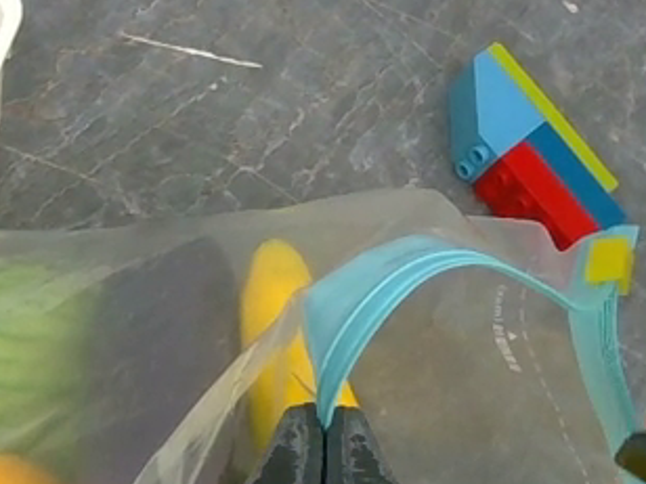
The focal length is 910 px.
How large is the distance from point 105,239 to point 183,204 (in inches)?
1.57

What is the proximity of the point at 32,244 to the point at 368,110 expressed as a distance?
17.9cm

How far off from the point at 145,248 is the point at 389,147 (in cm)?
13.7

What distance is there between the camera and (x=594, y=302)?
8.84 inches

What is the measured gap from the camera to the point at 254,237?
41.2 cm

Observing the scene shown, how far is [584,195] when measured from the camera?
1.477 feet

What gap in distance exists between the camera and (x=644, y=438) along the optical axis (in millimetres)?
201

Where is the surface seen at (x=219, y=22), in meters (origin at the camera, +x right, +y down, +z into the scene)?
(-0.051, -0.108, 0.459)

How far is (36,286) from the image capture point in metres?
0.38

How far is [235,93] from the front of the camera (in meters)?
0.45

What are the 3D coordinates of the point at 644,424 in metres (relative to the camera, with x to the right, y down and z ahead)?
(0.162, 0.092, 0.448)

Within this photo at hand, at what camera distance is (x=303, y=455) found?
0.12m

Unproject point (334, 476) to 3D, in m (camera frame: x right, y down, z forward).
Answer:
(0.001, 0.029, 0.111)

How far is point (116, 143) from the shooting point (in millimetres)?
418

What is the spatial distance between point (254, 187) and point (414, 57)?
4.80 inches

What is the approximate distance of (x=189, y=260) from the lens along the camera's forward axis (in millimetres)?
398
